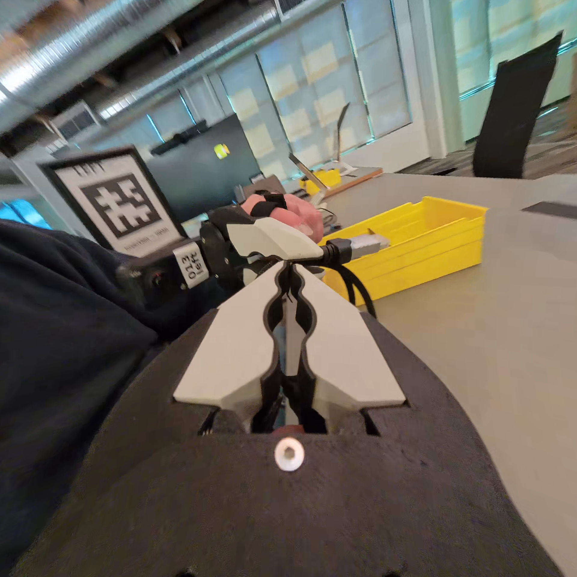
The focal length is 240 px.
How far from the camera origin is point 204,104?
4.13 meters

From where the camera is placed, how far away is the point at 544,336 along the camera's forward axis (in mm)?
285

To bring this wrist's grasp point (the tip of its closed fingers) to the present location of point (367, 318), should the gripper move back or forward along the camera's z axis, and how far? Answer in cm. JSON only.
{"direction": "back", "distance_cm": 6.1}

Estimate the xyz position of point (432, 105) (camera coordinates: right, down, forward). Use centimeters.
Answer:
(243.1, -310.2, 409.3)

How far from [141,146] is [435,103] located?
514.7cm

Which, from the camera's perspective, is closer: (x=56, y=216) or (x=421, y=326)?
(x=421, y=326)

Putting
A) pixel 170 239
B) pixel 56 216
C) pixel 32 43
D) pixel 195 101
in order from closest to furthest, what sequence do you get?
pixel 170 239
pixel 32 43
pixel 195 101
pixel 56 216

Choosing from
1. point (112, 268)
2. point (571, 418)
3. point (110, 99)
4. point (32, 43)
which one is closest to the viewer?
point (571, 418)

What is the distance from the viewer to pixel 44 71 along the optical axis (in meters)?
2.45

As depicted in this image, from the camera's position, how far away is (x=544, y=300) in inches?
12.80

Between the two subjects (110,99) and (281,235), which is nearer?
(281,235)

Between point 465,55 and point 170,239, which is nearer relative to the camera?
point 170,239

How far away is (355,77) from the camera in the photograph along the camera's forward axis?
4.15 meters

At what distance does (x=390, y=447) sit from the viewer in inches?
2.00

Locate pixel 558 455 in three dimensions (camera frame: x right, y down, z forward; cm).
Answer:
(22.2, 13.7, 19.9)

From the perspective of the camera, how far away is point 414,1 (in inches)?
142.32

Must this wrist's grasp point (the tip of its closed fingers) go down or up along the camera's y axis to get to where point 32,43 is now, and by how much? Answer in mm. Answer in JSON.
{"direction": "up", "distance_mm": 2345}

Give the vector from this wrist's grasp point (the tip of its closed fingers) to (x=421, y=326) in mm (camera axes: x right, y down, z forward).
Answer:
(205, 74, 222)

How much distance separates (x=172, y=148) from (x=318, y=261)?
4.03 metres

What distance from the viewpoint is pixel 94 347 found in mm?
273

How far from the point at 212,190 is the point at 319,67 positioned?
2.87 metres

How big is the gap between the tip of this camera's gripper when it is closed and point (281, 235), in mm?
25

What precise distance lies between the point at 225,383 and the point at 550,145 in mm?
4330

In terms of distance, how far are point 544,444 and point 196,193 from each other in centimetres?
399.5

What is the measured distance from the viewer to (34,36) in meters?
2.35

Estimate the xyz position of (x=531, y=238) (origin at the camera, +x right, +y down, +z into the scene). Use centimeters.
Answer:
(44.9, -9.2, 44.7)

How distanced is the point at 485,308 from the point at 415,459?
1.323 feet
